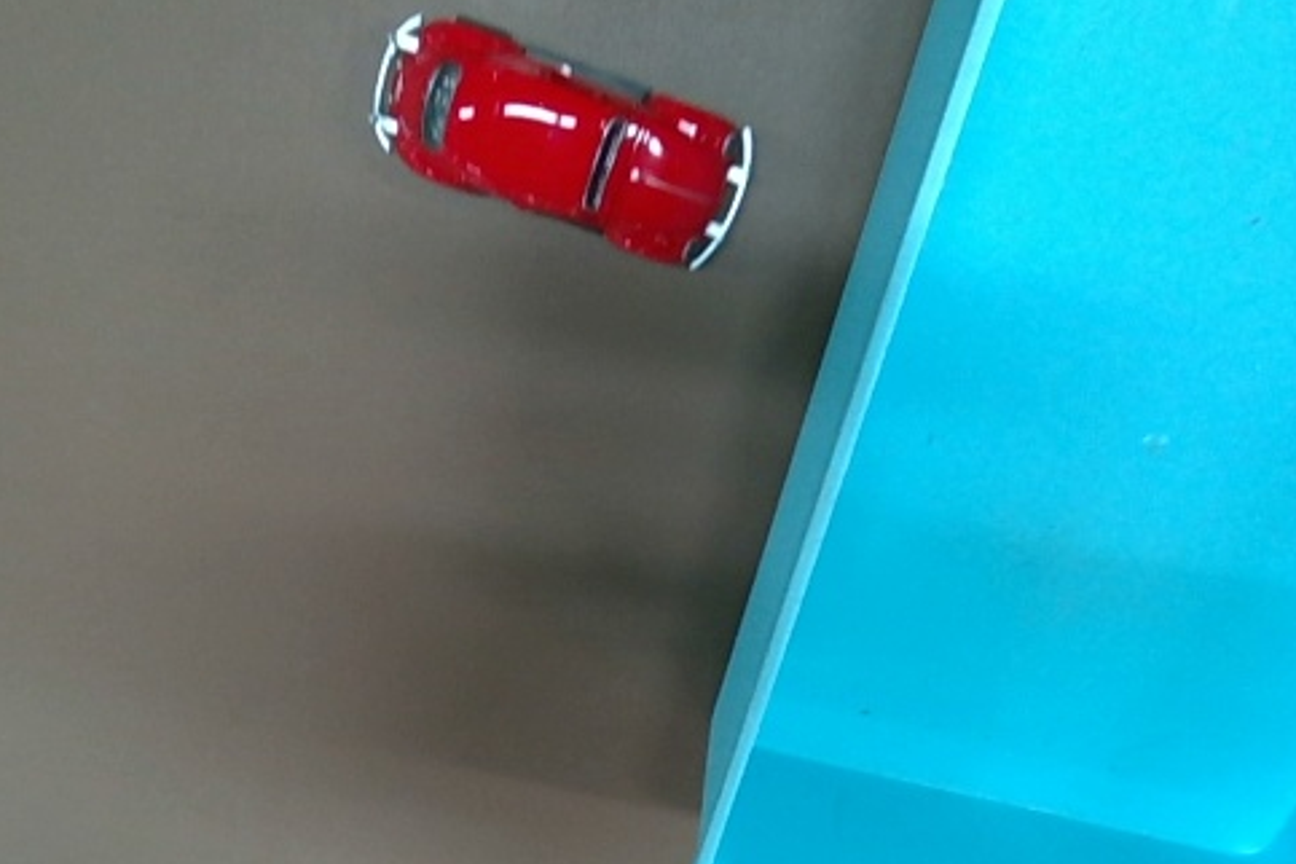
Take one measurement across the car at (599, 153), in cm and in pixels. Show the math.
True size ~ 11.8 cm
Edge pixels: (378, 73), (739, 204)
Apparent size = sqrt((739 - 378)**2 + (204 - 73)**2) = 384 px
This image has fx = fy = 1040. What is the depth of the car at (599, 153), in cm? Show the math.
Distance = focal length * true size / apparent size = 1040 * 11.8 / 384 = 32.0 cm
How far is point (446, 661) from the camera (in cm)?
41.7
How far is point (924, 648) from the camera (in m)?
0.38
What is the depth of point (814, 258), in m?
0.33
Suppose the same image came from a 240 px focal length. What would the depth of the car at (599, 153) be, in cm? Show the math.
Distance = focal length * true size / apparent size = 240 * 11.8 / 384 = 7.4 cm
